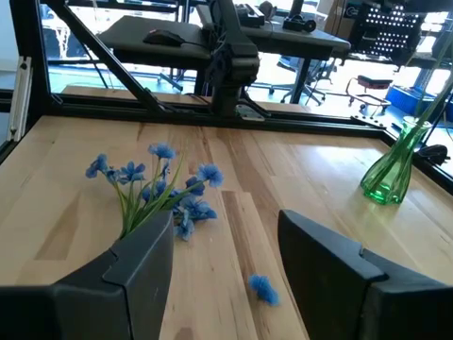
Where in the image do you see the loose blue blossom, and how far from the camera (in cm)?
(x=263, y=290), 30.4 cm

